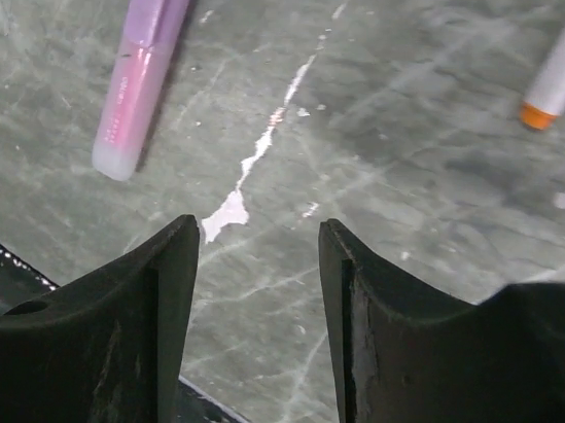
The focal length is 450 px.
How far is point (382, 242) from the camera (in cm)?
20.8
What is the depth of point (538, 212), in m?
0.181
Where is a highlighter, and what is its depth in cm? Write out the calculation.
Pixel: (145, 54)
Endpoints: (119, 47), (170, 63)
Apparent size = √((170 − 119)² + (63 − 47)²) = 53 px
Actual size ≈ 2.3 cm
Distance = focal length × actual size / apparent size = 450 × 2.3 / 53 = 19.5 cm
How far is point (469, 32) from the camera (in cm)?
16.5
